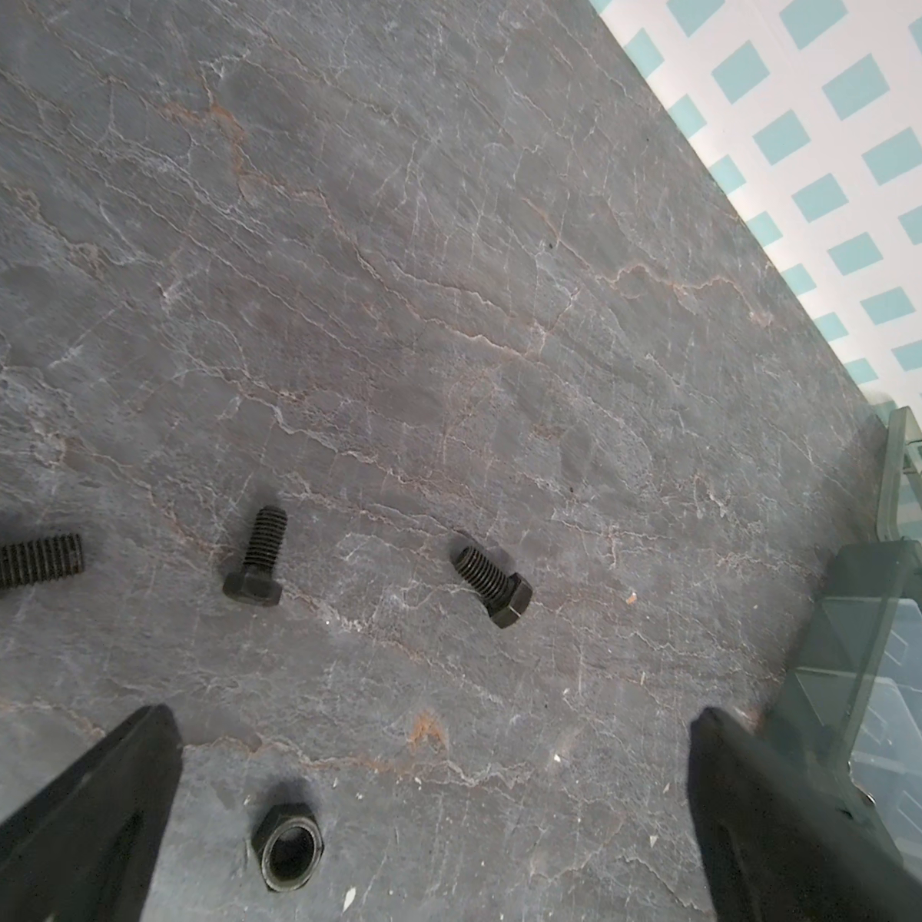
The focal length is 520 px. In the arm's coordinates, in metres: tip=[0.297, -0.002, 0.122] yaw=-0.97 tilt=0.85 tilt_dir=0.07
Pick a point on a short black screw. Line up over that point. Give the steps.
Short black screw: pixel (250, 584)
Going straight down, the gripper lands at: (266, 662)
Error right in the picture ≈ -0.011 m
Error up in the picture ≈ 0.026 m
Picture right, in the arm's axes = (cos(yaw), sin(yaw)) = (cos(-0.97), sin(-0.97)) = (0.565, -0.825)
Picture up, in the arm's axes = (-sin(yaw), cos(yaw)) = (0.825, 0.565)
Move = error right × picture right + error up × picture up = -0.011 × (0.565, -0.825) + 0.026 × (0.825, 0.565) = (0.015, 0.024) m
Target = tip + move = (0.297, -0.002) + (0.015, 0.024) = (0.312, 0.022) m
Distance to move = √(0.015² + 0.024²) = 0.028 m
Lined up already (within 0.02 m)? 0.028 ≥ 0.02, so no
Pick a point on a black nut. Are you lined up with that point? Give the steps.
Black nut: pixel (286, 840)
Going straight down, the gripper lands at: (266, 662)
Error right in the picture ≈ 0.010 m
Error up in the picture ≈ -0.056 m
Picture right, in the arm's axes = (cos(yaw), sin(yaw)) = (cos(-0.97), sin(-0.97)) = (0.565, -0.825)
Picture up, in the arm's axes = (-sin(yaw), cos(yaw)) = (0.825, 0.565)
Move = error right × picture right + error up × picture up = 0.010 × (0.565, -0.825) + (-0.056) × (0.825, 0.565) = (-0.041, -0.040) m
Target = tip + move = (0.297, -0.002) + (-0.041, -0.040) = (0.256, -0.042) m
Distance to move = √((-0.041)² + (-0.040)²) = 0.057 m
Lined up (within 0.02 m)? 0.057 ≥ 0.02, so no
